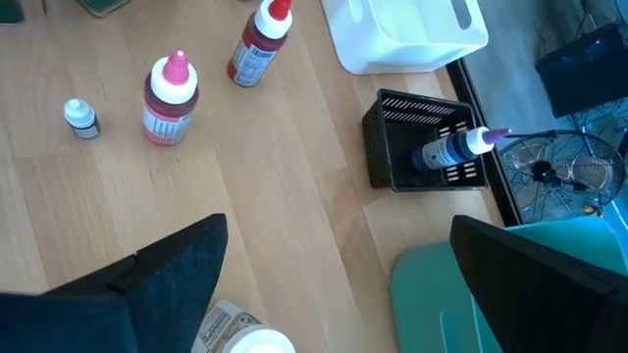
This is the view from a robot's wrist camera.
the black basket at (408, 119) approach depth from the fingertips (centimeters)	31
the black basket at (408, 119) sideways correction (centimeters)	right 11
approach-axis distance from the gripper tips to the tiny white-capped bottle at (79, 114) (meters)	0.13
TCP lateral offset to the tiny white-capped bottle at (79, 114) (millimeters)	left 175
